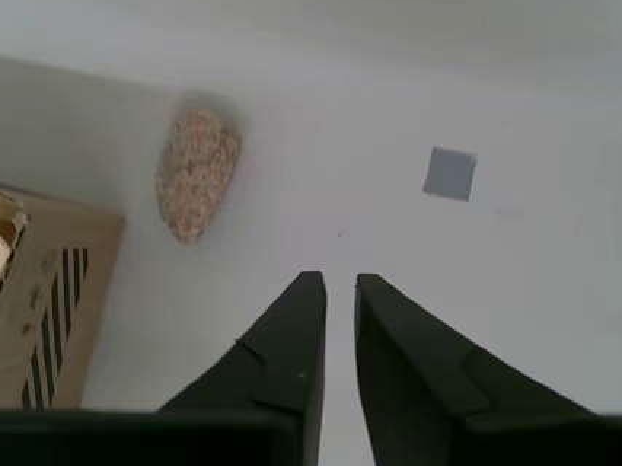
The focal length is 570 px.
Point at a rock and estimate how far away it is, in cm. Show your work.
Location: (200, 153)
Endpoints: (173, 234), (213, 114)
Span in pixels = √((213 − 173)² + (234 − 114)²) = 126 px
Actual span ≈ 6.8 cm
Depth = focal length × actual span / span in pixels = 570 × 6.8 / 126 = 30.8 cm
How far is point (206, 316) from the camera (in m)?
0.314
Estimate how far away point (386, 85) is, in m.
0.318
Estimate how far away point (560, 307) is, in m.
0.299
